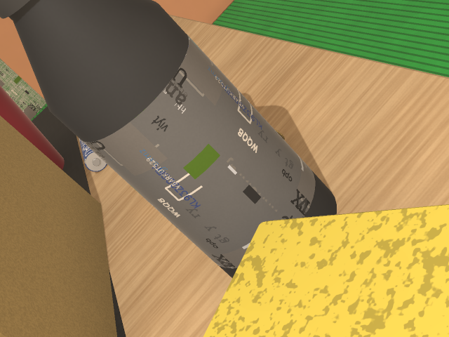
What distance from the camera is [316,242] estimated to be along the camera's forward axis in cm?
26.0

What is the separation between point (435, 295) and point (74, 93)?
0.132 meters

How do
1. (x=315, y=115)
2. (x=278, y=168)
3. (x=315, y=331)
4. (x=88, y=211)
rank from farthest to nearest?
(x=88, y=211), (x=315, y=115), (x=278, y=168), (x=315, y=331)

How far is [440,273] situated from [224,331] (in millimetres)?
76

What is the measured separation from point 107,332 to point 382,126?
150 millimetres

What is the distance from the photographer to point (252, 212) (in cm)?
30.0

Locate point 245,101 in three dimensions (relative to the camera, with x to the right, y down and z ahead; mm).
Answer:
(8, -25, 305)

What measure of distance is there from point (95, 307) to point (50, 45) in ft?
0.482

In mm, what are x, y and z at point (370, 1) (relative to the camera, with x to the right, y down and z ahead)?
(363, -415, 2046)

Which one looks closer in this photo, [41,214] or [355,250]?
[355,250]

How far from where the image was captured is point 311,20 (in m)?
2.202

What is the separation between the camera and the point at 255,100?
43.8 centimetres

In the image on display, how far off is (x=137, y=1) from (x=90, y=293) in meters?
0.156

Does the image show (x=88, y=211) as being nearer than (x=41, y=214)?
No

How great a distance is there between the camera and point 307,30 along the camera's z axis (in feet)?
7.130

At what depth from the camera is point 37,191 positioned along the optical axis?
413 mm

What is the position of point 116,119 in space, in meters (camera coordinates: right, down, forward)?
(-0.036, -0.016, 0.274)

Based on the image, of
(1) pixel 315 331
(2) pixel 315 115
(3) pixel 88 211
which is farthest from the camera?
(3) pixel 88 211

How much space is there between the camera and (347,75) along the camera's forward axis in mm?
391

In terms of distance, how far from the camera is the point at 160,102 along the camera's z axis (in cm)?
27.4

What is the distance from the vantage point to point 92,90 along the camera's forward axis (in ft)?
0.880

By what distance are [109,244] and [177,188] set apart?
158 millimetres
